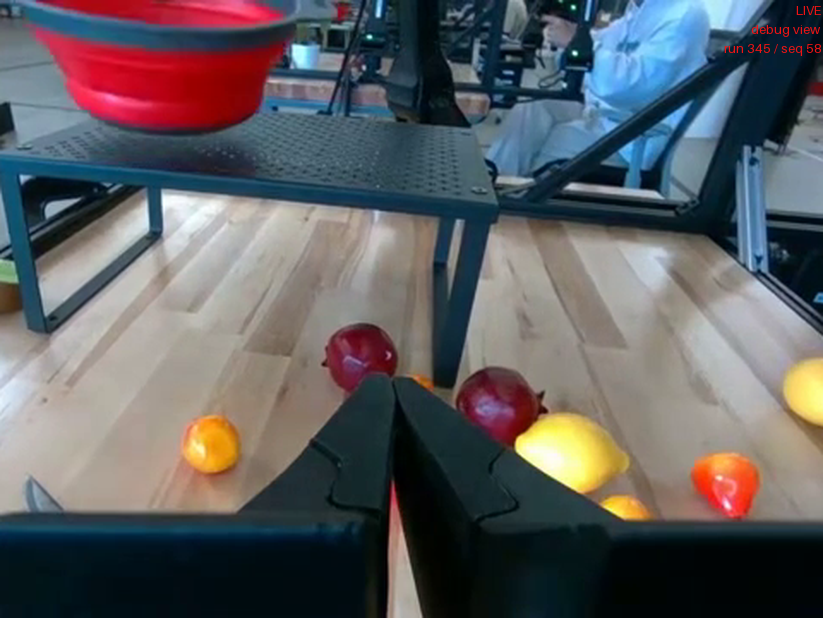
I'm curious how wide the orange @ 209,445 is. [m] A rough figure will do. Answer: 0.03
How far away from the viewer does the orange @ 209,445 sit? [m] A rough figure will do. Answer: 0.31
